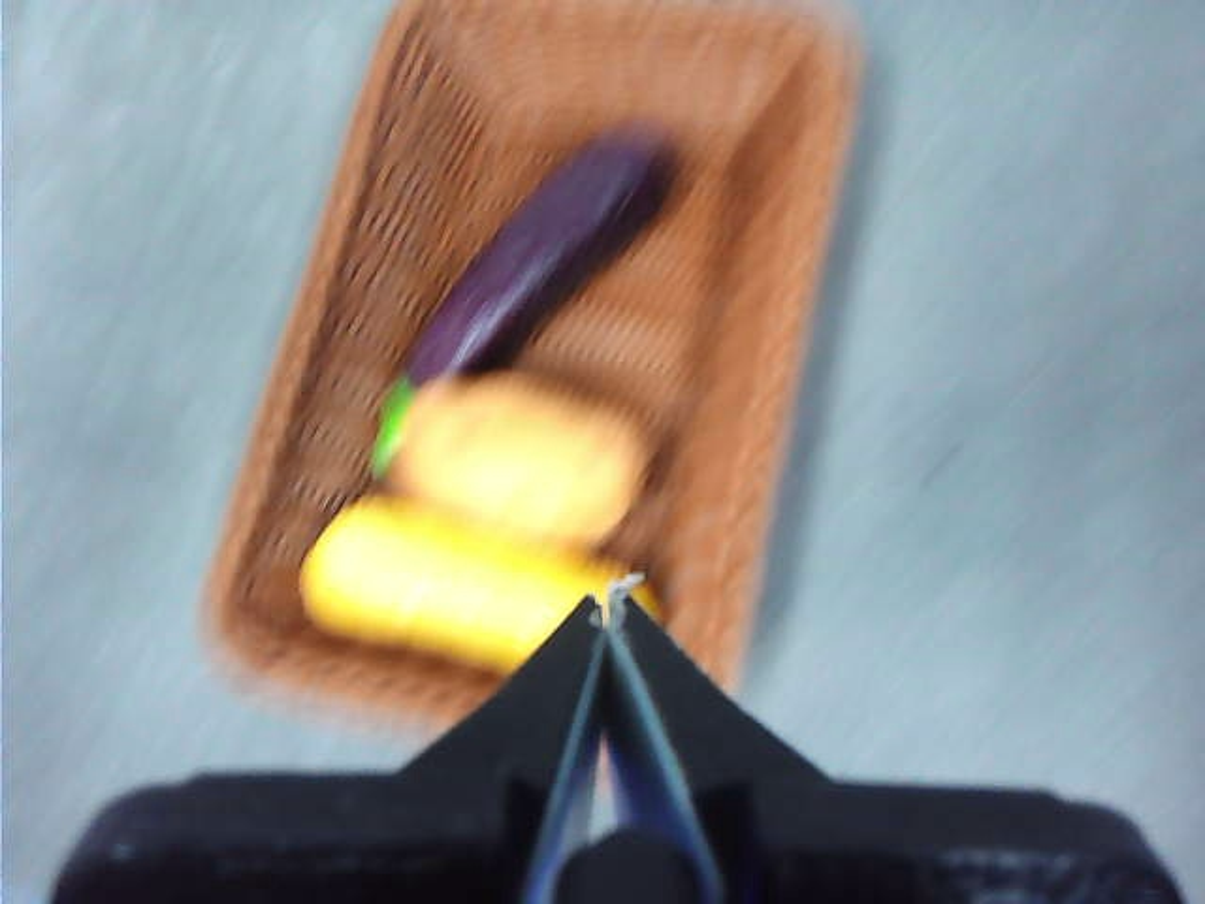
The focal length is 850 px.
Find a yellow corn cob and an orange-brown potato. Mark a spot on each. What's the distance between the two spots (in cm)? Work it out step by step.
Yellow corn cob: pixel (443, 584), depth ≈ 30.9 cm
Orange-brown potato: pixel (518, 460), depth ≈ 29.9 cm
Gap in the image plane ≈ 5.4 cm
Depth gap = 30.9 - 29.9 = 1.0 cm
Straight-line distance = sqrt(gap in the image plane^2 + depth gap^2) = sqrt(5.4^2 + 1.0^2) = 5.5 cm
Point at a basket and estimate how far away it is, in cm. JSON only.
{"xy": [754, 225], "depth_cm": 37.0}
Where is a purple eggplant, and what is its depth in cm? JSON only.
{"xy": [537, 257], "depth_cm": 33.9}
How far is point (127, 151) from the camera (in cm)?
42.3
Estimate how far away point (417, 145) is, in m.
0.357
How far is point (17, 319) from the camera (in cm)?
40.9
